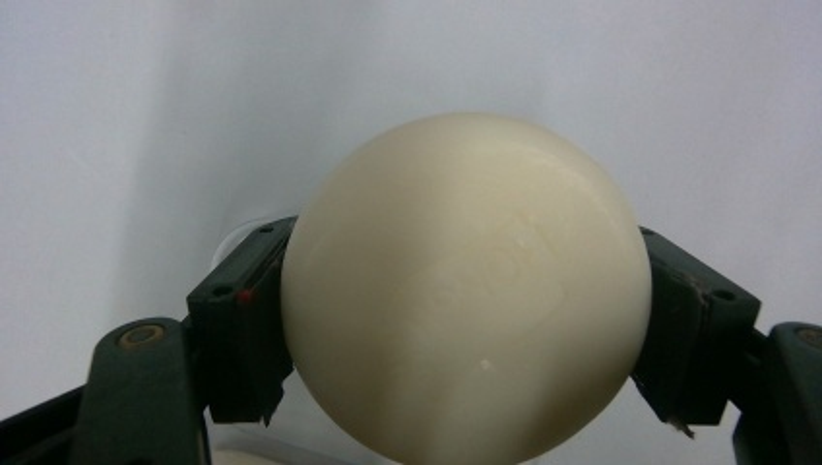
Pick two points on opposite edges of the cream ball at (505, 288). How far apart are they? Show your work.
Physical size ≈ 6.5 cm
Endpoints: (282, 288), (650, 288)
Size in the image = 650 − 282 = 368 px
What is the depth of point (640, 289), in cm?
7.2
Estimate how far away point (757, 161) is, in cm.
14.8
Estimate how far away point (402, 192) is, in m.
0.07
